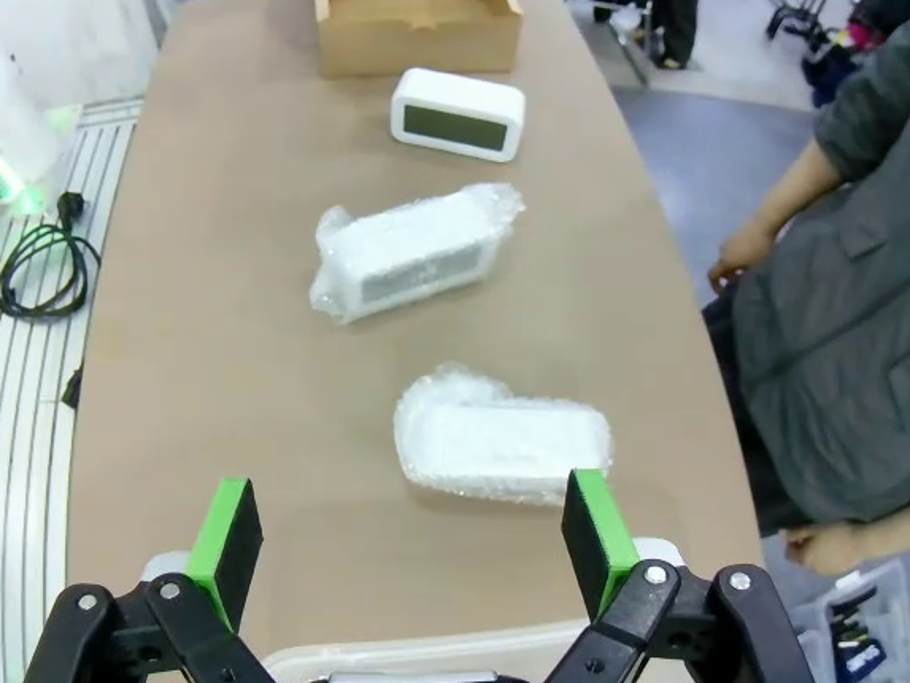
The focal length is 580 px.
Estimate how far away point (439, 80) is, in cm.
56.5
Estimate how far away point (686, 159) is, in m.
1.93
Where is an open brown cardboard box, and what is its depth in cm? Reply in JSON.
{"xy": [416, 3], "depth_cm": 75.1}
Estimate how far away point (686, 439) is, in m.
0.47
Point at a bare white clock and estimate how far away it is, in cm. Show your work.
Location: (458, 113)
Edges: (390, 100), (522, 128)
Size in the image = √((522 − 390)² + (128 − 100)²) = 135 px
Actual size ≈ 13.8 cm
Depth = focal length × actual size / size in the image = 580 × 13.8 / 135 = 59.3 cm
